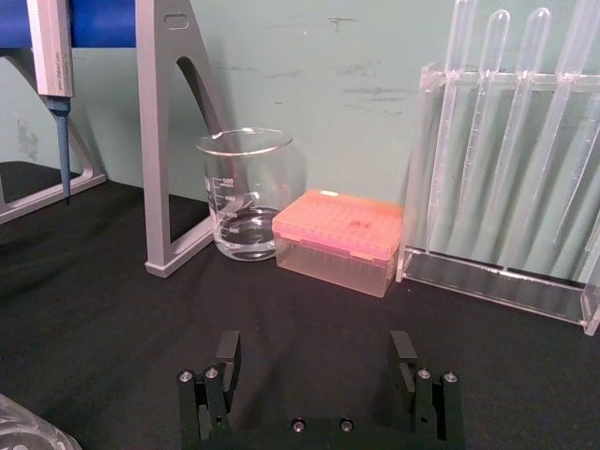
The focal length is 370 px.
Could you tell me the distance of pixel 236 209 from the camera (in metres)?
0.355

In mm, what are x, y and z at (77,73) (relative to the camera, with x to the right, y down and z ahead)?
(-320, -220, 531)

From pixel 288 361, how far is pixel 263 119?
0.267m

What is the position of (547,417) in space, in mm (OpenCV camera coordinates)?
(153, 118, 224)

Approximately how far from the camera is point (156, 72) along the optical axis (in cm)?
30.7

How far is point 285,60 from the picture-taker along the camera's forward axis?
0.375m

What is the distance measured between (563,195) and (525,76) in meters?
0.111

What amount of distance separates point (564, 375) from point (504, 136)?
190 mm

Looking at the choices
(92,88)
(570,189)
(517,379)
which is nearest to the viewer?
(517,379)

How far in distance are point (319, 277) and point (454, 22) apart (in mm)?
243

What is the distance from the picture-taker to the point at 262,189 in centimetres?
34.9

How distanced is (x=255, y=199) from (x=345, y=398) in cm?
19.1

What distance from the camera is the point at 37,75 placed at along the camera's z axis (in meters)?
0.336

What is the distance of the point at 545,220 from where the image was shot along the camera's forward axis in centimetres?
32.6

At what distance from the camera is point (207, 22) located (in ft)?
1.302

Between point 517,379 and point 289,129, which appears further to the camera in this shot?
point 289,129

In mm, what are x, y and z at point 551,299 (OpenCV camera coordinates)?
(218, 64, 314)

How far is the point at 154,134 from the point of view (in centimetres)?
32.3

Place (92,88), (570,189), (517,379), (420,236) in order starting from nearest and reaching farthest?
(517,379) → (570,189) → (420,236) → (92,88)

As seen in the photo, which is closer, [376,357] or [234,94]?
[376,357]

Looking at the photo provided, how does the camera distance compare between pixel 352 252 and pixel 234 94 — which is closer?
pixel 352 252

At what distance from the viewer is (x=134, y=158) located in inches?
21.75

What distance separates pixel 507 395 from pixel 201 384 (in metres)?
0.207
